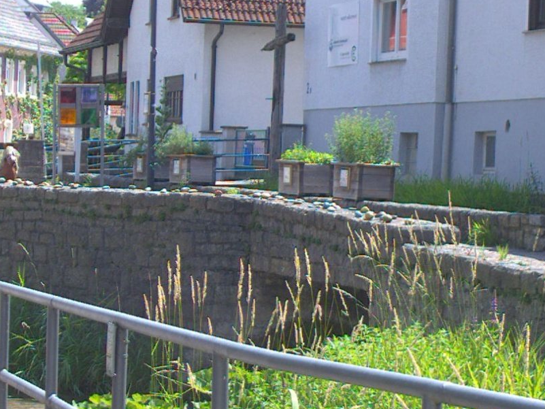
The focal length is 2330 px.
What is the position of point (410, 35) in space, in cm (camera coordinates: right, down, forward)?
(258, -315, 4403)

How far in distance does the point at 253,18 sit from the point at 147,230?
29550 mm

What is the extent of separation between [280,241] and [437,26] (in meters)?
18.6

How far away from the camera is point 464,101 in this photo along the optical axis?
40.5m

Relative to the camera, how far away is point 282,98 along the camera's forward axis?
180ft

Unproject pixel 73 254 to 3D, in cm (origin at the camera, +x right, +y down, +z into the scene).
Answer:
(-219, 54, 2562)

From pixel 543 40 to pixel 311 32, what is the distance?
58.9 ft

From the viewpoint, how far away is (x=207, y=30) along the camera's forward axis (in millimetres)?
56150

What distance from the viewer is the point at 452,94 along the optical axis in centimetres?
4058

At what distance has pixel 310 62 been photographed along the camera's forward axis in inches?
2166

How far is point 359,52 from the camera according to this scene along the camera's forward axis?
46.0m

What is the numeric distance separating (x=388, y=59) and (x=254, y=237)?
2090cm

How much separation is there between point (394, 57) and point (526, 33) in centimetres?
610

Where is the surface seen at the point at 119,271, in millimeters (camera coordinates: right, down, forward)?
(-1646, 715, 24998)

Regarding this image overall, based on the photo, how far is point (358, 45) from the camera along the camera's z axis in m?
46.0

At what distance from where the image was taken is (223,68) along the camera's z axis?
5464cm

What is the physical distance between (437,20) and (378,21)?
335 cm

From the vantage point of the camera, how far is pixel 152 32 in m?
62.6
